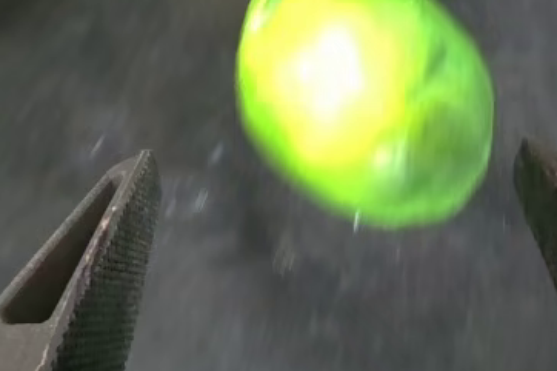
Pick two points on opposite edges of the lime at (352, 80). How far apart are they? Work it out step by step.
True size ≈ 8.0 cm
Opposite edges: (248, 5), (484, 176)
Size in the image = √((484 - 248)² + (176 - 5)²) = 291 px
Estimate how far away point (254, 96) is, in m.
0.132
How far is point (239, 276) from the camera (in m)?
0.180
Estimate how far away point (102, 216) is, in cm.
9.8
